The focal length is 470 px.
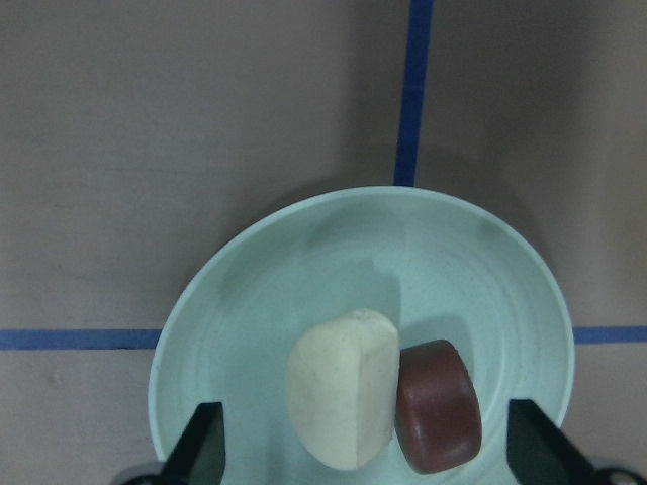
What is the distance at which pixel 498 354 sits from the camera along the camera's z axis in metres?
0.244

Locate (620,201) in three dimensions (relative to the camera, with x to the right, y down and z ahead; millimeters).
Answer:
(149, -20, 237)

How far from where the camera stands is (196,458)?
0.116 metres

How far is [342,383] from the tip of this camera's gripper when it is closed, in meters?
0.030

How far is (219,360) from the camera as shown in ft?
0.731

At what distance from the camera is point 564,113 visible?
0.726 feet

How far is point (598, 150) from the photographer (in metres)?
0.229

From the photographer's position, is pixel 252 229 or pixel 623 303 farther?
pixel 623 303

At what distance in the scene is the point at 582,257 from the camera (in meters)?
0.243

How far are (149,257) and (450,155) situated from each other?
14.6 cm

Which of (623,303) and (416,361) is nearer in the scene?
(416,361)

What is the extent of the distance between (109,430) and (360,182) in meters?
0.172

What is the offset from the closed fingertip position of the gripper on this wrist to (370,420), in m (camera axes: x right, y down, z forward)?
(0.006, 0.017, 0.036)

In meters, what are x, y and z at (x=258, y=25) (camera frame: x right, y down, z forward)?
(-0.029, -0.089, 0.193)

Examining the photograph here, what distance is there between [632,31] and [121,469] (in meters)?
0.326

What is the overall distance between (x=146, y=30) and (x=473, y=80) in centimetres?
14.1

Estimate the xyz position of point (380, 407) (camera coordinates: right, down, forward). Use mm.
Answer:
(22, 71, 199)

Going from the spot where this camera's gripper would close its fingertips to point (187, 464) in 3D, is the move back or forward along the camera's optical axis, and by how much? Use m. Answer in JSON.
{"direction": "back", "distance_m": 0.049}

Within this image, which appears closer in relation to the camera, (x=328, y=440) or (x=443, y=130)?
(x=328, y=440)

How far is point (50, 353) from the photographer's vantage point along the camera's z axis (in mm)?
215

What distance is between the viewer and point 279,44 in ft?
0.643

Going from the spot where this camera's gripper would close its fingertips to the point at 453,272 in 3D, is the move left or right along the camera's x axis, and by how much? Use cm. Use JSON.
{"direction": "right", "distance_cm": 5.0}

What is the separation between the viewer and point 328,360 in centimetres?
19.2

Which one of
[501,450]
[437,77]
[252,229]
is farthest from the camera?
[501,450]

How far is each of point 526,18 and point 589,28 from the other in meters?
0.032

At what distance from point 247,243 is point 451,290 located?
10.6 centimetres

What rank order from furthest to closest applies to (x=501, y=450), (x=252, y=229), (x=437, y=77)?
(x=501, y=450), (x=437, y=77), (x=252, y=229)
